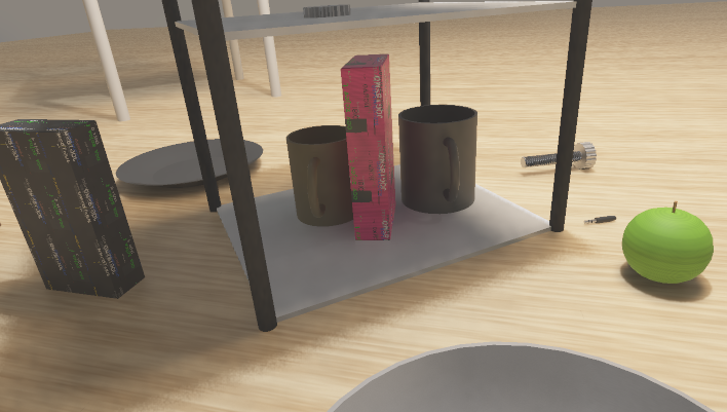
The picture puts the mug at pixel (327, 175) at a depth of 515 millimetres.
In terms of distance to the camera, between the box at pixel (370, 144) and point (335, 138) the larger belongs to point (335, 138).
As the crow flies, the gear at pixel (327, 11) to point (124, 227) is 272 millimetres.
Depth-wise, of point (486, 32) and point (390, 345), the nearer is point (390, 345).
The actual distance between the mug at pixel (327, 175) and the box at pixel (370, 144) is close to 79 millimetres.
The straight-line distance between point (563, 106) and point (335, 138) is 260 millimetres.
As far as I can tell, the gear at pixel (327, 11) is 404 millimetres from the camera.
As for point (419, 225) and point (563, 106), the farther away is point (419, 225).
